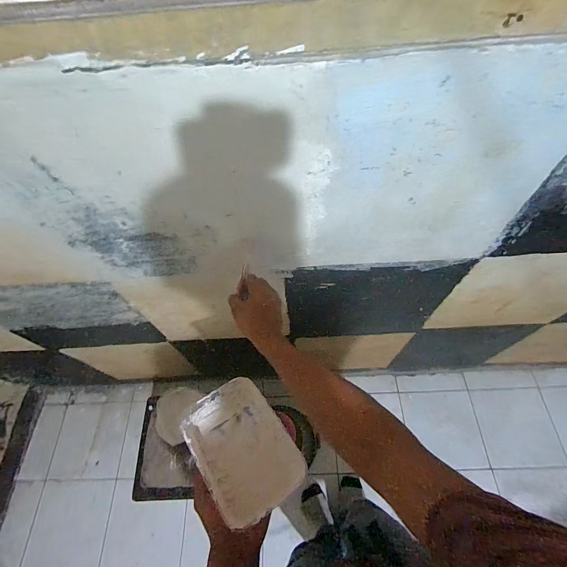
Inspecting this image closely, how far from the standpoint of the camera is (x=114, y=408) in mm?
1385

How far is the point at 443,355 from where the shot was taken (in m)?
1.40

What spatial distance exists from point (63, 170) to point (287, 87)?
32.5cm

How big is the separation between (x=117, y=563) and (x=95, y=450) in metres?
0.39

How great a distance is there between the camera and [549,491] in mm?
1204

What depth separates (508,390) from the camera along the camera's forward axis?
4.540 feet

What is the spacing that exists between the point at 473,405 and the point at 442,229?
112.7cm

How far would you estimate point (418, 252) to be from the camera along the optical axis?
25.05 inches

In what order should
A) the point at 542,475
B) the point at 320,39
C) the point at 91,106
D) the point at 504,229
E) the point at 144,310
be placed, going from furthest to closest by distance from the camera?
the point at 542,475 → the point at 144,310 → the point at 504,229 → the point at 91,106 → the point at 320,39

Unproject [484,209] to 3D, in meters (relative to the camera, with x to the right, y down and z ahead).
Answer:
(0.337, -0.124, 0.536)

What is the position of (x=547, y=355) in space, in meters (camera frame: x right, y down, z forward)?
(1.161, 0.318, 1.406)

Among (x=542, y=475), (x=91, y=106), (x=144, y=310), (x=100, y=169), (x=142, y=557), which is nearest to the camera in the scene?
(x=91, y=106)

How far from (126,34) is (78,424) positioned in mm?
1509

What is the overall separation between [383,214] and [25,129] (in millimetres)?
510

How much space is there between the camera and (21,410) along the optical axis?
1.29m

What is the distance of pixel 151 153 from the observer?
420 mm

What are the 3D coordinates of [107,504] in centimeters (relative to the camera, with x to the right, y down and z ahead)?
(-65.6, 82.5, 118.7)

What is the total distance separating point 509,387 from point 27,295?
1748mm

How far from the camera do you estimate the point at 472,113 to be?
15.16 inches

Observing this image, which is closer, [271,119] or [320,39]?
[320,39]

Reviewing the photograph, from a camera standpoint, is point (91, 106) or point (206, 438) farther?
point (206, 438)

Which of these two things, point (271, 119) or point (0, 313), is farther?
point (0, 313)

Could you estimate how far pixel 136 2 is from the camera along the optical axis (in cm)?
29.7
